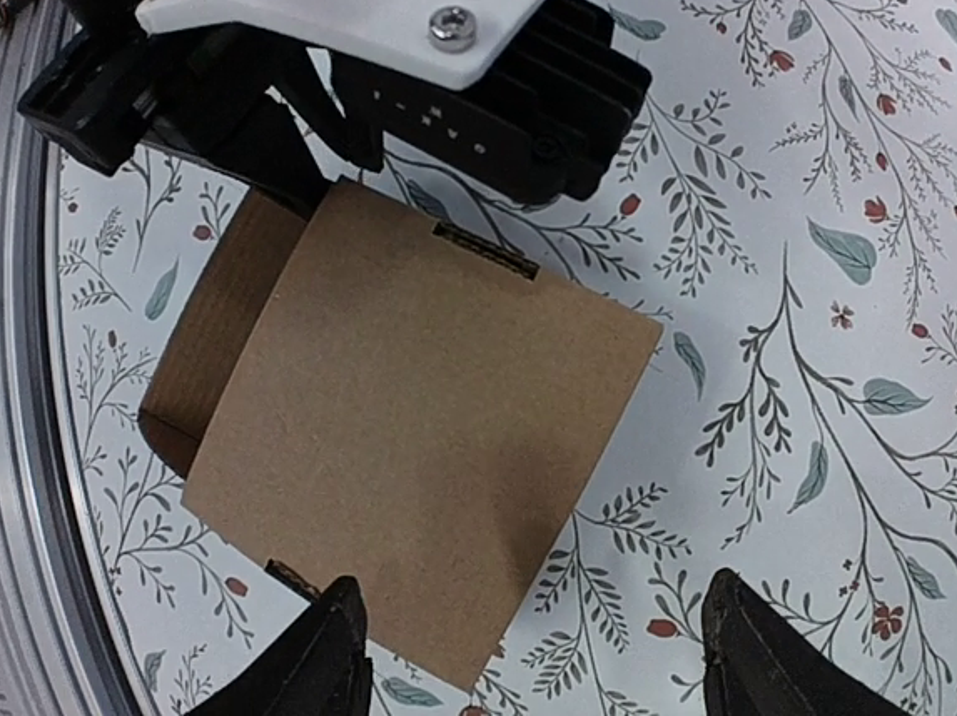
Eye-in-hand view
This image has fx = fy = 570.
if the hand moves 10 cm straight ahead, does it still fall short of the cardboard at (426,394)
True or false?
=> False
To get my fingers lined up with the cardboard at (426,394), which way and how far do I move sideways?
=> 2.6 cm to the left
